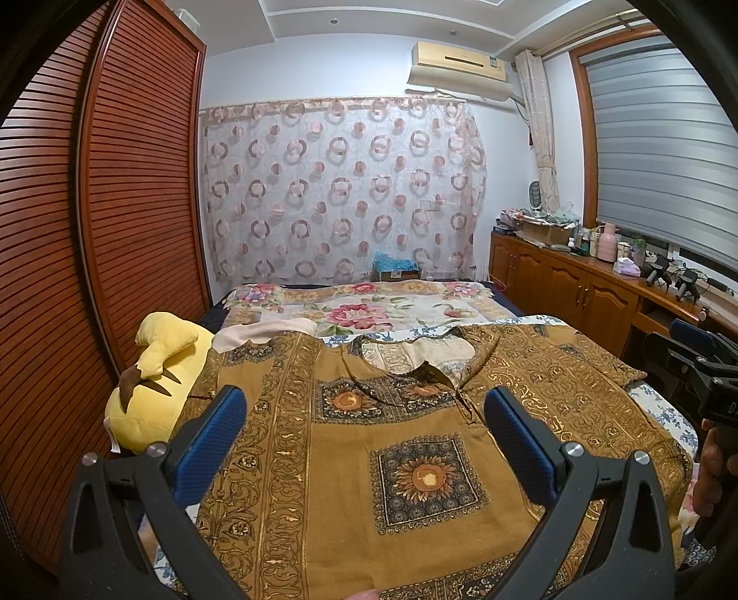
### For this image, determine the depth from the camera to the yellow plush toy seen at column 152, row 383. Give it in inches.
roughly 17.0 in

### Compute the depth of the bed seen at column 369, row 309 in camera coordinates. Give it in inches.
roughly 51.2 in

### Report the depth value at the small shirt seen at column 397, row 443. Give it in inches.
roughly 10.7 in

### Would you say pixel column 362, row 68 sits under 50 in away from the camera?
no

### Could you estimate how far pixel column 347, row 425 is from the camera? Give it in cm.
roughly 29.5 cm

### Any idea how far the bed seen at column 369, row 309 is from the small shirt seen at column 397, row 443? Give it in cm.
roughly 103.7 cm

